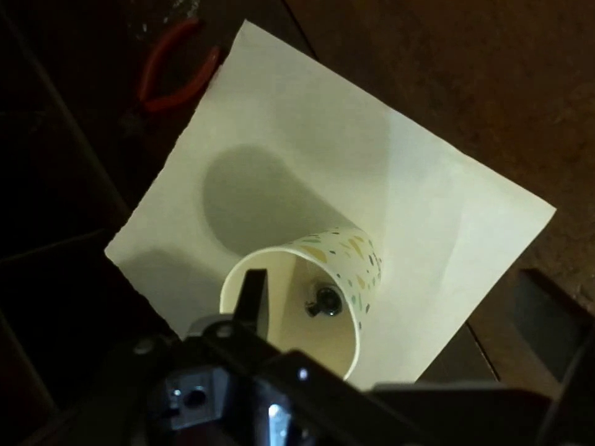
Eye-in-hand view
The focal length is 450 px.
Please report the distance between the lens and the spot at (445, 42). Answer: 29.5 cm
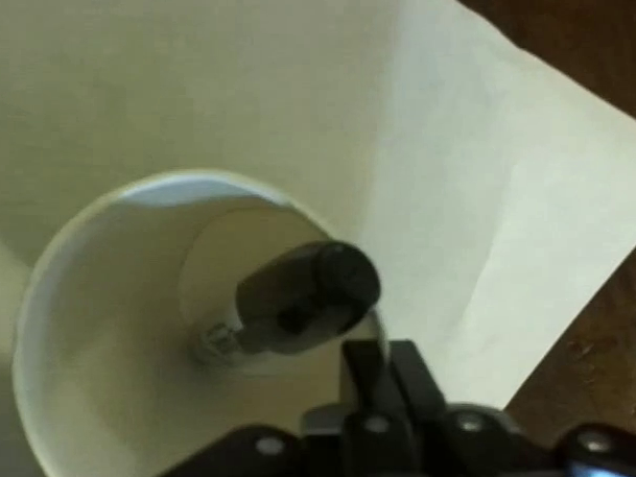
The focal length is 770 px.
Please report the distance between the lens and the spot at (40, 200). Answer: 28.9 cm
